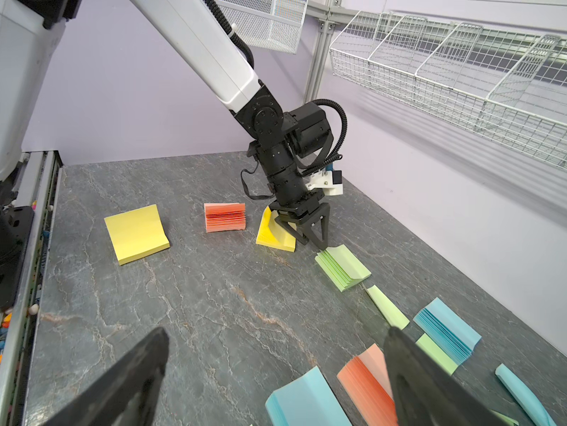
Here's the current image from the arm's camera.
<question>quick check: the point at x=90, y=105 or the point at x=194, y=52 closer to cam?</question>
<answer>Between the point at x=90, y=105 and the point at x=194, y=52, the one closer to the camera is the point at x=194, y=52.</answer>
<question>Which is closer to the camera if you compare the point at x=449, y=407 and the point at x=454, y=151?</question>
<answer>Of the two, the point at x=449, y=407 and the point at x=454, y=151, the one nearest the camera is the point at x=449, y=407.</answer>
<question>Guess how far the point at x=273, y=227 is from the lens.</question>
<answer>The point at x=273, y=227 sits 44.9 cm from the camera.</answer>
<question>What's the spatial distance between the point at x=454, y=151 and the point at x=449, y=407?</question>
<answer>A string stretched from the point at x=454, y=151 to the point at x=449, y=407 would measure 60.8 cm.</answer>
